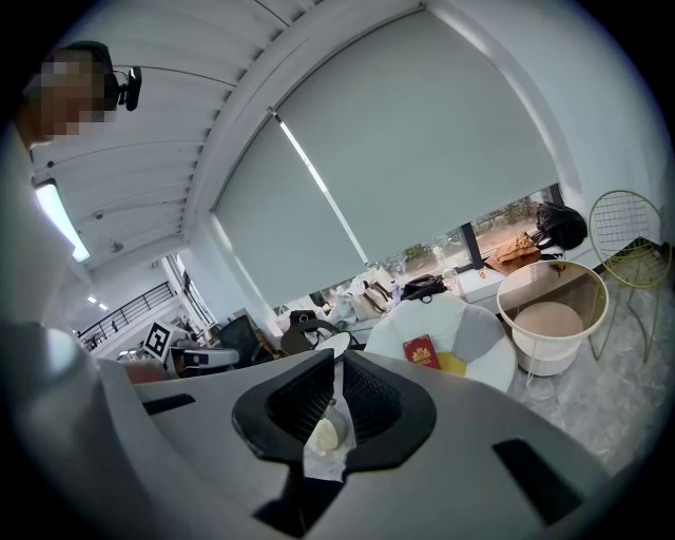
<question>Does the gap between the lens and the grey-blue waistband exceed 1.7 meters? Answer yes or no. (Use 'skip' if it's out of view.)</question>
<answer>skip</answer>
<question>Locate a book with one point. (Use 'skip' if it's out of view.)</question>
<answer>420,351</answer>
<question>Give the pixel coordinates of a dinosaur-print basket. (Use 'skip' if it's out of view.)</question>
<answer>skip</answer>
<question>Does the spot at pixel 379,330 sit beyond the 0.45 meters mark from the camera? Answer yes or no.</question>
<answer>Yes.</answer>
